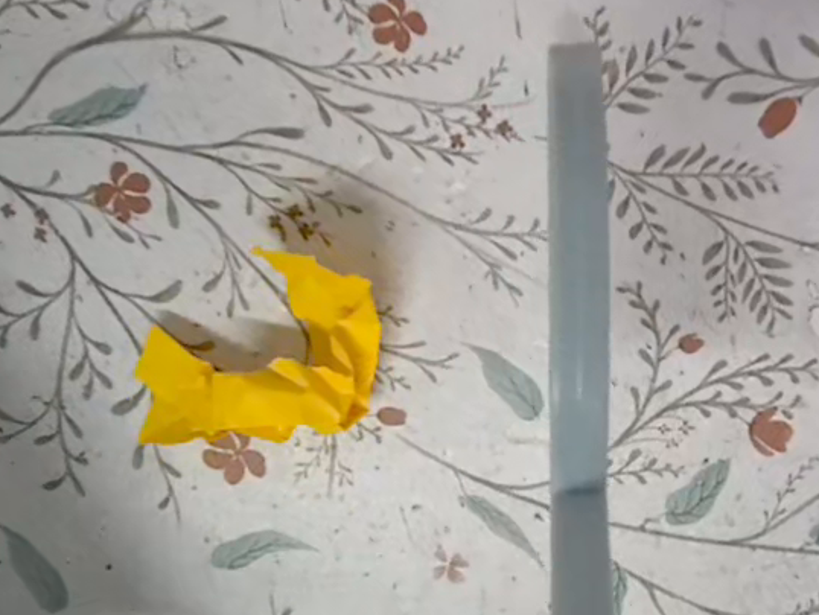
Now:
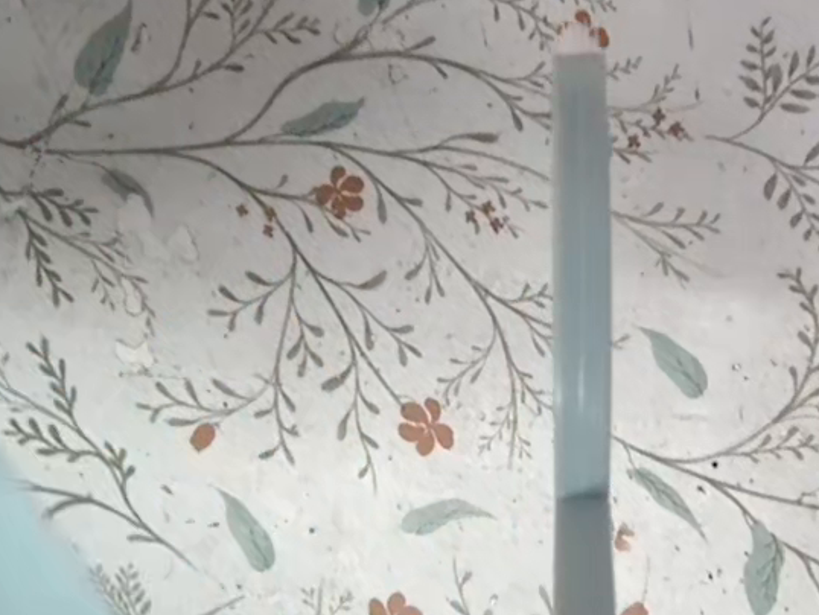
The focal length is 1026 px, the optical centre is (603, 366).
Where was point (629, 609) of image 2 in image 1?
out of view
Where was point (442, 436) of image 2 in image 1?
[252, 463]
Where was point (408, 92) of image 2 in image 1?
[198, 78]
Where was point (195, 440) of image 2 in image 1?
out of view
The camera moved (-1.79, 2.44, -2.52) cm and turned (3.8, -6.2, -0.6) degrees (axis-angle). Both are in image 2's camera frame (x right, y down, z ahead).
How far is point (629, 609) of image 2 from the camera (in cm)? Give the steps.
Same point in image 1: out of view, so can't triangulate
Estimated depth ≈ 32.6 cm
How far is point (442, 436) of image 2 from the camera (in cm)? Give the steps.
Same point in image 1: (252, 463)
Lens distortion: small
Corrected for the turn = (252, 463) rotated by (-3.8, 6.2, 0.6) degrees = (368, 525)
Shift in y = 525 - 436 = 89 px
Pixels from centre = 525 - 366 = 159 px
Depth = (focal length * move down - pixels from centre * move ahead) / shift = (1026 * 2.44 - 159 * (-2.52)) / 89 = (2503.44 - (-400.68)) / 89 = 2904.12 / 89 = 32.6 cm
